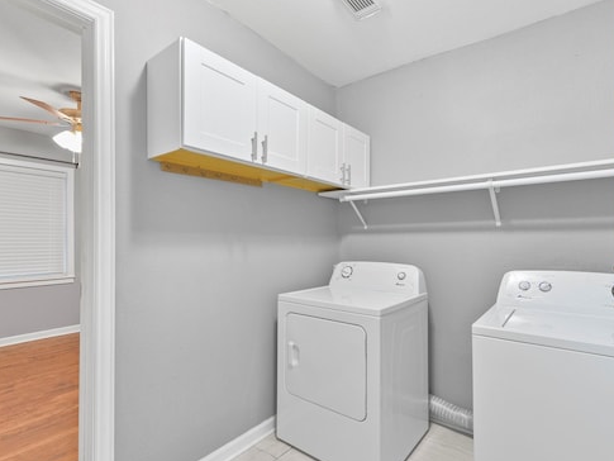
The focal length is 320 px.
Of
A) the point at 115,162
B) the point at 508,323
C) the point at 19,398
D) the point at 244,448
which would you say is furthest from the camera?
the point at 19,398

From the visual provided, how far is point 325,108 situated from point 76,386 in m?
3.15

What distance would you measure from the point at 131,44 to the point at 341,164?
4.10 feet

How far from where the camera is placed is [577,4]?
160 centimetres

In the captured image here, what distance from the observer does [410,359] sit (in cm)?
174

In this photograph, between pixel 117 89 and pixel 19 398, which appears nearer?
pixel 117 89

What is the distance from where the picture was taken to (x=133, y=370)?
58.4 inches

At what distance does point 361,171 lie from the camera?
92.9 inches

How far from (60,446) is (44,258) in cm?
309

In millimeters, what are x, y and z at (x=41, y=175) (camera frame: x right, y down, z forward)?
(-3213, -669, 4346)

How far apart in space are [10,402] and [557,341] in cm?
363

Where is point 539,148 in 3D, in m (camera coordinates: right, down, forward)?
(1.36, -0.48, 1.72)

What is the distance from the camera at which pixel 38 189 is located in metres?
4.33

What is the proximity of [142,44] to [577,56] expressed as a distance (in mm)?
2235

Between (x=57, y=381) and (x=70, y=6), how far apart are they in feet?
9.97

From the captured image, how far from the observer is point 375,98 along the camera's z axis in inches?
96.4

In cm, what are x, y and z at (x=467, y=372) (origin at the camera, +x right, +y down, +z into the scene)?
(104, 91, 191)

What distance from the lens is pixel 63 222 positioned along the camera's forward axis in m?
4.49

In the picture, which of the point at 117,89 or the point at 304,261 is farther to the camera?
the point at 304,261

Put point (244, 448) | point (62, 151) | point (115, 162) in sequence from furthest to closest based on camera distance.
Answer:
point (62, 151) → point (244, 448) → point (115, 162)

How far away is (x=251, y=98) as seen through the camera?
64.0 inches

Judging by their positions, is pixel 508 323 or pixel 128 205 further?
pixel 128 205

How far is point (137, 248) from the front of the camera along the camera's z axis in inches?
59.6
